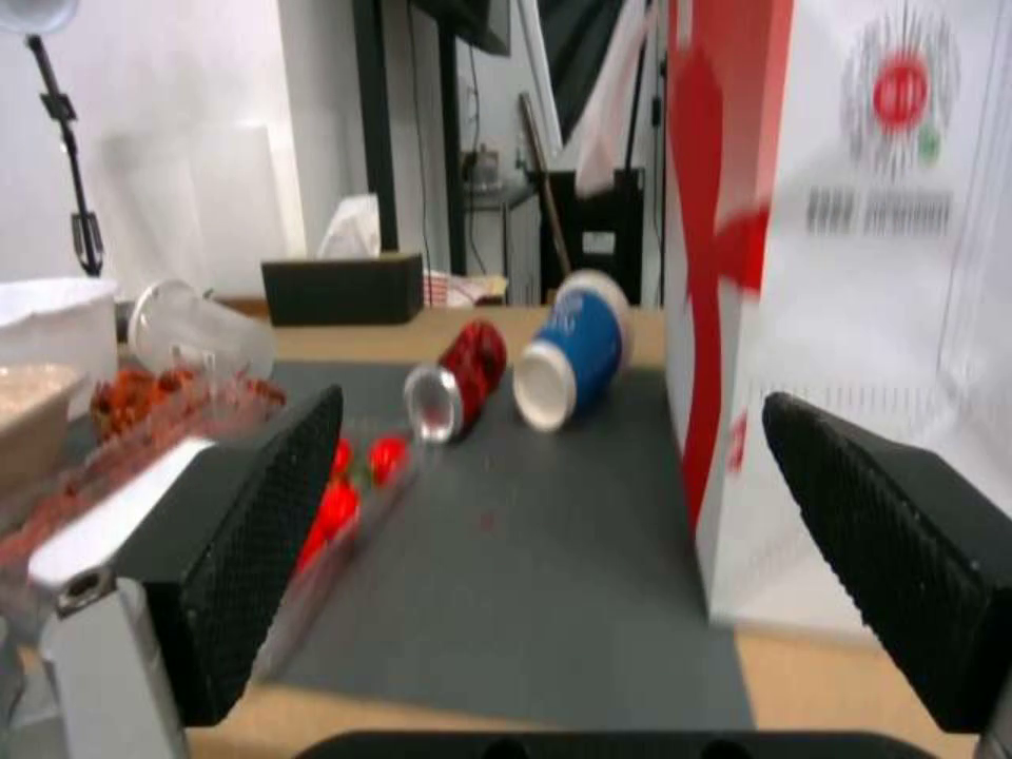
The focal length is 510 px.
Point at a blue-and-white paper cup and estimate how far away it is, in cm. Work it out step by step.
Pixel: (570, 362)
Edges: (537, 332), (613, 377)
Apparent size = √((613 − 537)² + (377 − 332)²) = 88 px
True size ≈ 8.3 cm
Depth = focal length × true size ÷ apparent size = 510 × 8.3 ÷ 88 = 48.1 cm
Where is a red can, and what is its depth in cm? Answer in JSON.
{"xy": [448, 391], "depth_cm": 43.1}
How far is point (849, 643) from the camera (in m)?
0.252
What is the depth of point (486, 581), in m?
0.306
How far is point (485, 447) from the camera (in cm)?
44.4
